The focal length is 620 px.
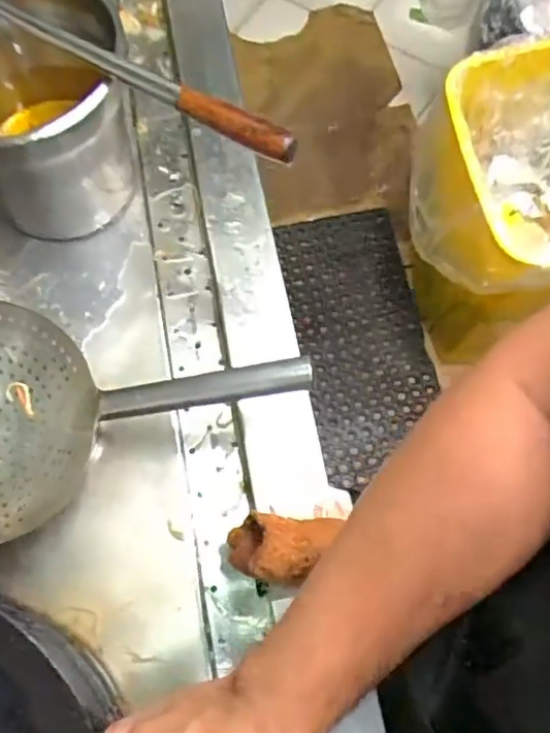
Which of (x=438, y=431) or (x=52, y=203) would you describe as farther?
(x=52, y=203)

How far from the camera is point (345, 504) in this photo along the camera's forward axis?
2.130 feet

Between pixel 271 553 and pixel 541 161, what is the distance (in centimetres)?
97.7

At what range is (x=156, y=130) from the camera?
871mm

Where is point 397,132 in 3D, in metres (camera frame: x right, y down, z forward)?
(0.355, -0.681, 1.879)

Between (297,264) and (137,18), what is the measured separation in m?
0.830

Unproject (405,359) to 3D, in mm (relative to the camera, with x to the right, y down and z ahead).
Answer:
(326, -15, 1601)

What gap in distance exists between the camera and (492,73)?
1185 millimetres

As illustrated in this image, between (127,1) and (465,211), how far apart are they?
651mm

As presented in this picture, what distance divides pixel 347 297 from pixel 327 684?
55.14 inches

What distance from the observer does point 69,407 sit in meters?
0.676

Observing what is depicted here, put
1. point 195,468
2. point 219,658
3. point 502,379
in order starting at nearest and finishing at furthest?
point 502,379 < point 219,658 < point 195,468

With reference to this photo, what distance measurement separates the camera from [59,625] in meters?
0.635

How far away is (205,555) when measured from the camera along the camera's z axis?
0.660 meters

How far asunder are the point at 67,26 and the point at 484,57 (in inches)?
30.78

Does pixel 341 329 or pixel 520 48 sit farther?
pixel 341 329

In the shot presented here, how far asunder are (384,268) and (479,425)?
4.724ft

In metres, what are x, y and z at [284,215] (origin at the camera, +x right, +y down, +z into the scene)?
(0.023, -0.417, 1.747)

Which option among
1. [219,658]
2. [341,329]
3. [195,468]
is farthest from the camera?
[341,329]

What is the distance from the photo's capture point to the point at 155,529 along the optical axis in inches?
26.31

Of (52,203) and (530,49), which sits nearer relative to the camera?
(52,203)

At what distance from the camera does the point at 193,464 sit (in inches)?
27.47

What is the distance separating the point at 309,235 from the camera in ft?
5.746
